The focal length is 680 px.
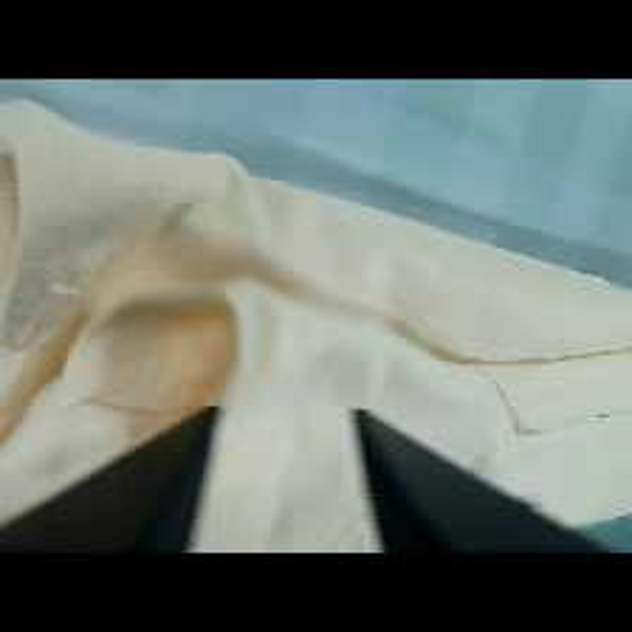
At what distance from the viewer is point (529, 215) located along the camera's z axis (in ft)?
1.03

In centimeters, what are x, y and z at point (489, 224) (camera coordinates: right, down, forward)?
(8.6, -4.5, 29.9)

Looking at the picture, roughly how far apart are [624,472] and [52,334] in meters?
0.43

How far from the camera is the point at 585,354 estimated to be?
0.38 meters

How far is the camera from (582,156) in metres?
0.32

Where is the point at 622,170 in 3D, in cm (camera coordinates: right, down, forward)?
(16.7, -8.0, 34.6)

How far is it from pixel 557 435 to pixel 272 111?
0.27 m

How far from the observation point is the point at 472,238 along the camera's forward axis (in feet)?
0.97

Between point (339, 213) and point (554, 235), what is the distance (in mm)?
140

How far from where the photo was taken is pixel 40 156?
17.8 cm

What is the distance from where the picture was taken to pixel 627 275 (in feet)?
1.26

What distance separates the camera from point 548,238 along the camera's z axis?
1.080 ft

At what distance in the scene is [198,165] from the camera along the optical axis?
204 mm

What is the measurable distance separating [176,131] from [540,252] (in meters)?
0.20

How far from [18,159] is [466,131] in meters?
0.17

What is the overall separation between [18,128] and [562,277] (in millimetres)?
270

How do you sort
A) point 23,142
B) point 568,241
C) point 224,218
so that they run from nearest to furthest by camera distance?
1. point 23,142
2. point 224,218
3. point 568,241

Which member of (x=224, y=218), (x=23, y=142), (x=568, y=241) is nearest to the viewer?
(x=23, y=142)

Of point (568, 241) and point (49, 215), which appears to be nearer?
point (49, 215)

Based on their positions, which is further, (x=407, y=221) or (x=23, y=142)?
(x=407, y=221)

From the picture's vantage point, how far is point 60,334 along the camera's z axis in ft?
0.65

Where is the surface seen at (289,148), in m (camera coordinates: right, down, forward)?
(-0.002, -0.059, 0.225)

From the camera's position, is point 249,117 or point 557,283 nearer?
point 249,117
